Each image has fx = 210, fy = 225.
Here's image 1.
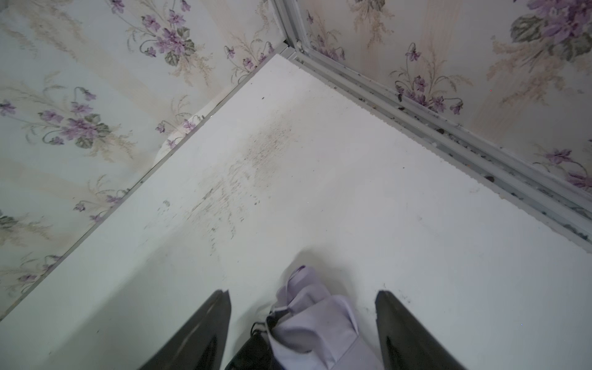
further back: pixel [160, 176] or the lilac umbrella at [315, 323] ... pixel [160, 176]
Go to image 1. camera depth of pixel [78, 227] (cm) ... 45.6
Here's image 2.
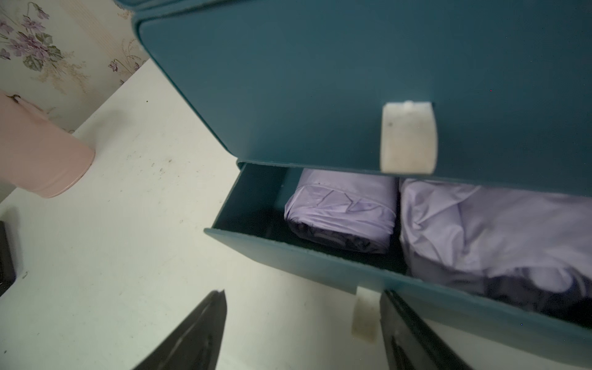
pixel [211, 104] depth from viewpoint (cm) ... 9.0
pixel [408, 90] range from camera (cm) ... 6.1
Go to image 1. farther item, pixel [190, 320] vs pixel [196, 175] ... pixel [196, 175]
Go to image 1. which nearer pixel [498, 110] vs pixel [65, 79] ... pixel [498, 110]
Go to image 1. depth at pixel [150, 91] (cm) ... 43.4
